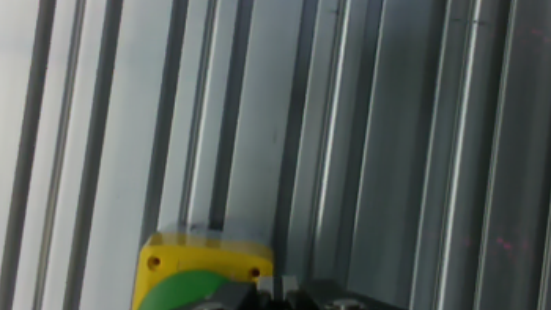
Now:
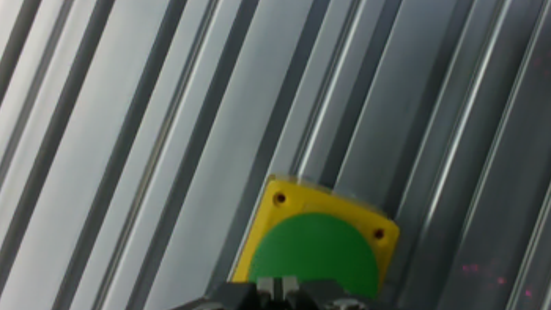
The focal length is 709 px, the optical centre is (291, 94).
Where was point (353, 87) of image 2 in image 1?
[220, 128]
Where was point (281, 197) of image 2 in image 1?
[155, 260]
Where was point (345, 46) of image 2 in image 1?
[205, 91]
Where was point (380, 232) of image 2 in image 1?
[255, 270]
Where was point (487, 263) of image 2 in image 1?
[379, 265]
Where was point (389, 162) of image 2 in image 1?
[269, 191]
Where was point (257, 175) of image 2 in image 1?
[147, 231]
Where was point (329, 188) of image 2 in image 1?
[218, 228]
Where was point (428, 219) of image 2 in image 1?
[317, 236]
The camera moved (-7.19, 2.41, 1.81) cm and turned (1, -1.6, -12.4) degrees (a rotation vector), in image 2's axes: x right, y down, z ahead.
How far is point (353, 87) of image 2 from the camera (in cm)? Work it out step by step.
In image 1: (220, 128)
Lens distortion: small
With the camera's turn undone = (220, 128) rotated by (-1, 1.6, 12.4) degrees = (233, 126)
Shift in x = 233 - 353 = -120 px
Pixels from centre = 233 - 291 = -58 px
Depth = (focal length × move right - pixels from centre × move ahead) / shift = (709 × (-7.19) - (-58) × 1.81) / (-120) = (-5097.71 - (-104.98)) / (-120) = -4992.73 / (-120) = 41.6 cm
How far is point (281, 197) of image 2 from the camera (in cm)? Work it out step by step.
In image 1: (155, 260)
Lens distortion: small
With the camera's turn undone = (155, 260) rotated by (-1, 1.6, 12.4) degrees = (141, 241)
Shift in x = 141 - 281 = -140 px
Pixels from centre = 141 - 291 = -150 px
Depth = (focal length × move right - pixels from centre × move ahead) / shift = (709 × (-7.19) - (-150) × 1.81) / (-140) = (-5097.71 - (-271.5)) / (-140) = -4826.21 / (-140) = 34.5 cm
